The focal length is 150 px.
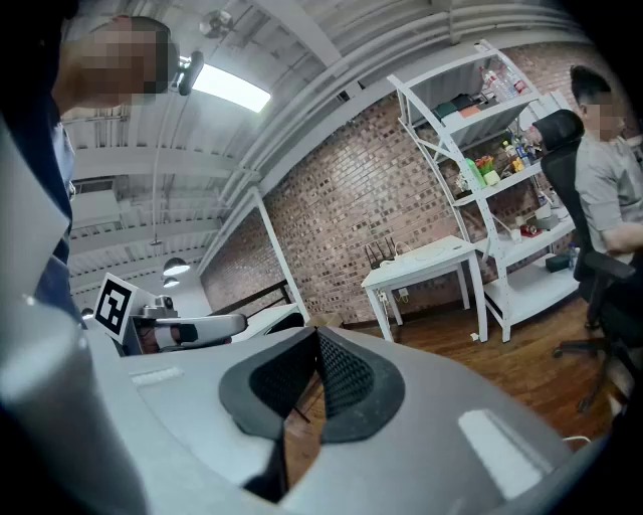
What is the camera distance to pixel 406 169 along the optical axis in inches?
48.25

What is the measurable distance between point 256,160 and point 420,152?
6.198 ft

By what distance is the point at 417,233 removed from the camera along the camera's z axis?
51.19 inches

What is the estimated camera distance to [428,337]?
3.467 ft

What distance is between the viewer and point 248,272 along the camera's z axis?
2.967m

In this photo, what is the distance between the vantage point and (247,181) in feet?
6.623

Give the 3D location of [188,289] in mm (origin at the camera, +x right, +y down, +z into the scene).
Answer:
(-4503, 1257, 4120)

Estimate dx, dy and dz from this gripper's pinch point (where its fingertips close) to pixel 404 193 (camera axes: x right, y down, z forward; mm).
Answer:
(805, -613, 1183)

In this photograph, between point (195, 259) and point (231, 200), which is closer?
point (231, 200)

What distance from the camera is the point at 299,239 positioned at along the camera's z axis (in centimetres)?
207.1

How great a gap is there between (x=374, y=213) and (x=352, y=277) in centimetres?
76.3

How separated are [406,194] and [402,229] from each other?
1.120 feet

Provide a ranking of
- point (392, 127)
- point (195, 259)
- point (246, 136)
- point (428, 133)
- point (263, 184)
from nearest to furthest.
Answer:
point (428, 133) < point (392, 127) < point (246, 136) < point (263, 184) < point (195, 259)

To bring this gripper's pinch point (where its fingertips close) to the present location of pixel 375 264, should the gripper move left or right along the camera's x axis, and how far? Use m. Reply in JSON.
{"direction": "right", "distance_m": 0.510}

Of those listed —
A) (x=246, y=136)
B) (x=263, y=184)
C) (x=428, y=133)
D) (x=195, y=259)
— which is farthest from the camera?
(x=195, y=259)

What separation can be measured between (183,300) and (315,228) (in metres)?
5.248

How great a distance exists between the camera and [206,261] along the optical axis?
4.163 m

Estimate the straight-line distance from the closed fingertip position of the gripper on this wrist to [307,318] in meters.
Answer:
2.205

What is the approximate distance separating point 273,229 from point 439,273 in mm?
2182

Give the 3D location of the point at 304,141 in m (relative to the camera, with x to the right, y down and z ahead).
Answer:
(-0.204, -1.433, 1.701)

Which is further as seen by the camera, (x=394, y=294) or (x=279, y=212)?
(x=279, y=212)

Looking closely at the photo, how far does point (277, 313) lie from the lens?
1193 mm

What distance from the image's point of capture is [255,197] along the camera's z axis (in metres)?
2.179

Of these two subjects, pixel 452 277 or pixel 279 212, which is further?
pixel 279 212

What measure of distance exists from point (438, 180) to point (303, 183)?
151.1 cm

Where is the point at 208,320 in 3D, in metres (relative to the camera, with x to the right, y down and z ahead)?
(-0.117, 0.071, 0.129)

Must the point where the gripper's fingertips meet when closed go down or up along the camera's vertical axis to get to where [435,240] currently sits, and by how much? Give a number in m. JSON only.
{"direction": "up", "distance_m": 0.159}
